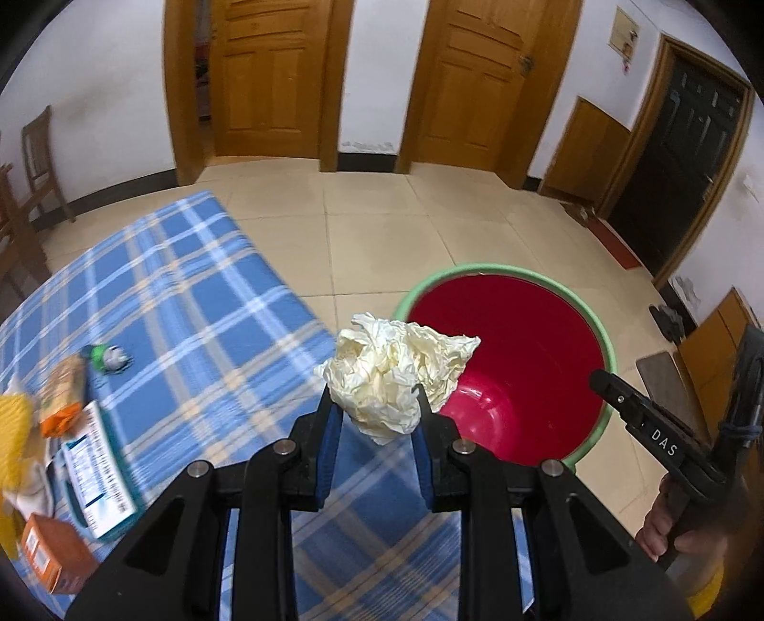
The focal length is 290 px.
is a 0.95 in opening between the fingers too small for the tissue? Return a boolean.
true

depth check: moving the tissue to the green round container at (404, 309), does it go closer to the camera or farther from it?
farther

